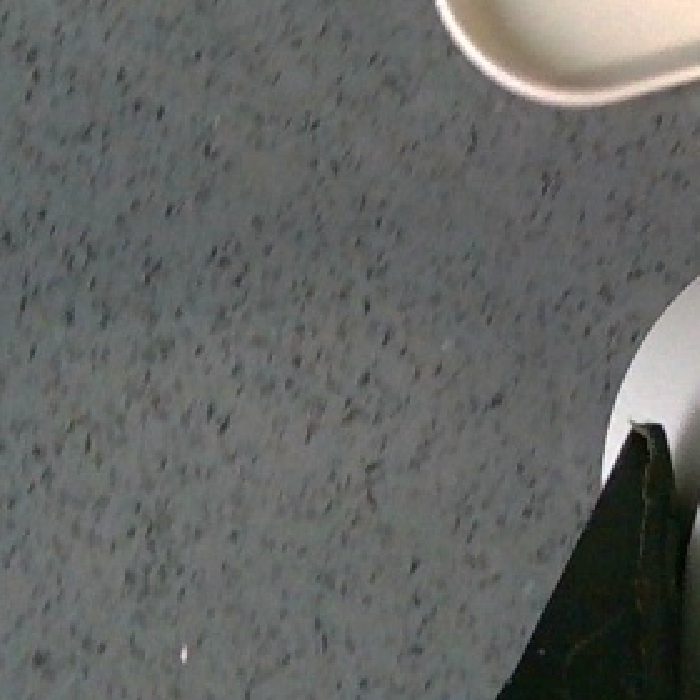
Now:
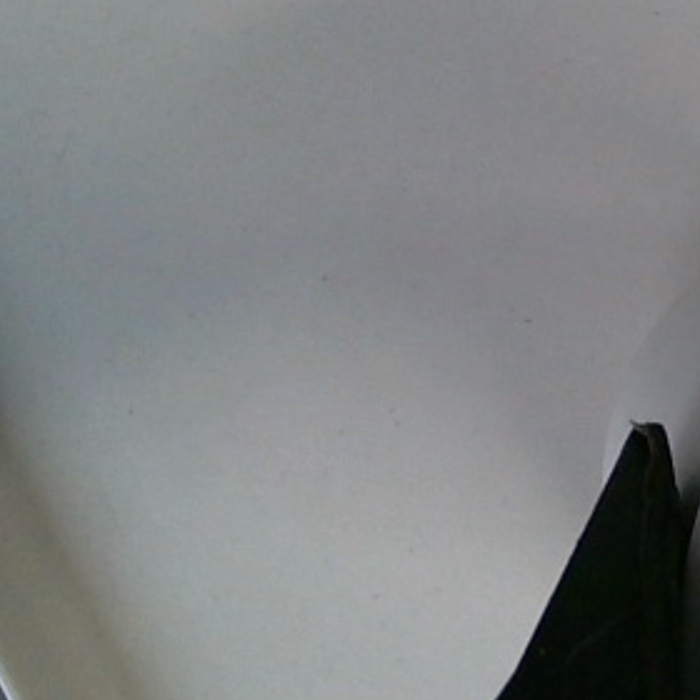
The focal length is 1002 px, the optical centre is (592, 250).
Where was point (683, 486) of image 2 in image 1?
on the gripper
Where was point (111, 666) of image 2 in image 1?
out of view
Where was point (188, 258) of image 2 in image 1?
out of view
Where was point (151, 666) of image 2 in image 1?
out of view
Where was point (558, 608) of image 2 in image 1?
on the gripper
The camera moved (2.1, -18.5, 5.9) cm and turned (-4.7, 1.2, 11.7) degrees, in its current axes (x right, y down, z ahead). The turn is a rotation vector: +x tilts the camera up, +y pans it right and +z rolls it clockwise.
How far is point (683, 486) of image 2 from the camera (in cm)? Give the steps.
Match in image 1: it moves with the camera, so can't triangulate
Depth: about 8.8 cm
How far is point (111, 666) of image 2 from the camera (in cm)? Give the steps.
Match in image 1: out of view, so can't triangulate
Depth: about 17.7 cm
